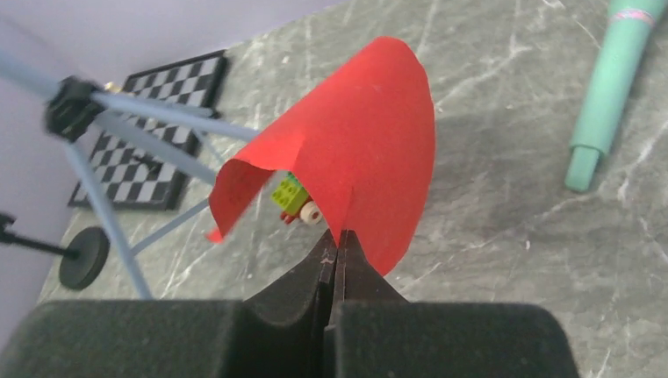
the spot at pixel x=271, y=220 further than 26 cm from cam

yes

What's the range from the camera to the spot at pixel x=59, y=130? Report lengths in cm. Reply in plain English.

The spot at pixel x=59, y=130 sits about 33.5 cm away.

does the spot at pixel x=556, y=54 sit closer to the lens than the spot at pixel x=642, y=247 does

no

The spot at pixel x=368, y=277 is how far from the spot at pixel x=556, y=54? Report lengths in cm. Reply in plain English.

41.7 cm

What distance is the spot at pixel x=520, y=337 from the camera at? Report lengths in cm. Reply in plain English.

3.0 cm or so.

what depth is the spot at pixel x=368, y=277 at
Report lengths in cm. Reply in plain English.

Roughly 9.2 cm from the viewpoint.

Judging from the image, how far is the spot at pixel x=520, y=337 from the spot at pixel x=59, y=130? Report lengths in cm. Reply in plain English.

Roughly 39.8 cm in a straight line.

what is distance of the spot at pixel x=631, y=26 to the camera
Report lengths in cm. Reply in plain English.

33.1 cm or so.

